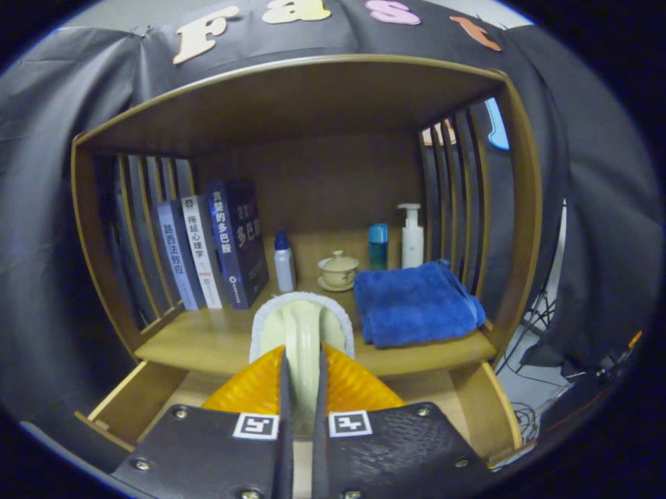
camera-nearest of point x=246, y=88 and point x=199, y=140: point x=246, y=88
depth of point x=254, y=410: 6.6 centimeters
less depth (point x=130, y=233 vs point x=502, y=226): point x=130, y=233
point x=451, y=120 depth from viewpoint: 34.0 centimeters
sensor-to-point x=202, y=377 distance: 37.4 centimeters
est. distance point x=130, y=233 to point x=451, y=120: 57.9 centimeters
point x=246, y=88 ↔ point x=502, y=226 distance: 75.7 centimeters
